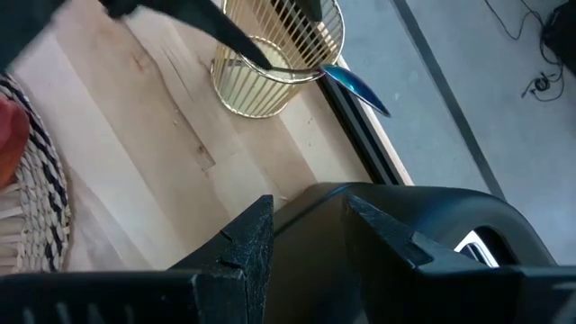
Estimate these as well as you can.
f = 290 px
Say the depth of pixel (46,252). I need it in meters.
0.209 m
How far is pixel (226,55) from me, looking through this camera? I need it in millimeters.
203 mm
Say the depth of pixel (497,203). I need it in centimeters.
13.5 cm
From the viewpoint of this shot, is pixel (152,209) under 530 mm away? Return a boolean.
true
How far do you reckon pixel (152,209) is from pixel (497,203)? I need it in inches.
9.2 in
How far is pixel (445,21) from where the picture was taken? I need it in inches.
58.3 in
